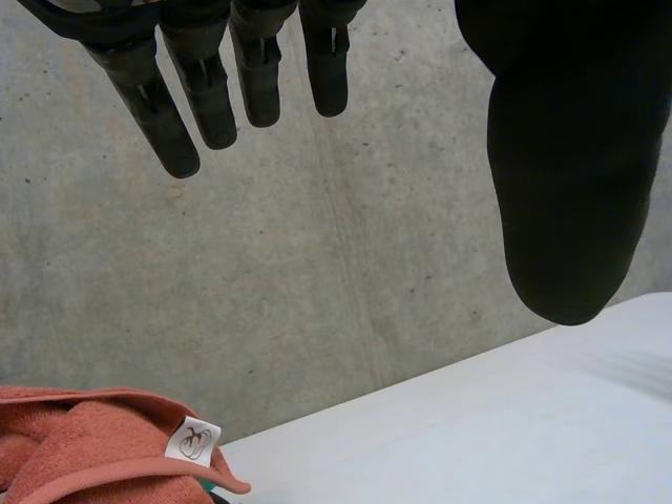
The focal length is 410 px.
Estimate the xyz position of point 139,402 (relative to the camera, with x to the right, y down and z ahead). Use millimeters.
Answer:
(-162, 120, 335)

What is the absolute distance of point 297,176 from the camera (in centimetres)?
69.1

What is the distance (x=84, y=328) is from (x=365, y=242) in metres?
0.461

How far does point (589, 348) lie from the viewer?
0.677 metres

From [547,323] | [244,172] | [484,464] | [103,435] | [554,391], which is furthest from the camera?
[547,323]

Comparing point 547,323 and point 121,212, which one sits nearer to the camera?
point 121,212

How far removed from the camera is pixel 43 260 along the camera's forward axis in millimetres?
596

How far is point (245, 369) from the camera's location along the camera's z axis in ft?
2.203

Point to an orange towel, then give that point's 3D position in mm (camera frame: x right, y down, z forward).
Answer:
[75, 446], at (-175, 128, 273)

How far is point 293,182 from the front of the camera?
2.261 feet

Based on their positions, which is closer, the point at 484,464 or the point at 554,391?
the point at 484,464

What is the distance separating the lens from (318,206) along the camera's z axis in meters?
0.700

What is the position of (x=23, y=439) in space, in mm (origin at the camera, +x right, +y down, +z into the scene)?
(-234, 137, 305)

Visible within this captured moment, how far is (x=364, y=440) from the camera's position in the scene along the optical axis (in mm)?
562

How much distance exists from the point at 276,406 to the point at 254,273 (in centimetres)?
22.6

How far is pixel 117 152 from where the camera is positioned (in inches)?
24.38

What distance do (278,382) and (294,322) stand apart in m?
0.102

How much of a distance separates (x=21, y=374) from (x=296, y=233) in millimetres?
453

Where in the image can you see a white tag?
(192,439)
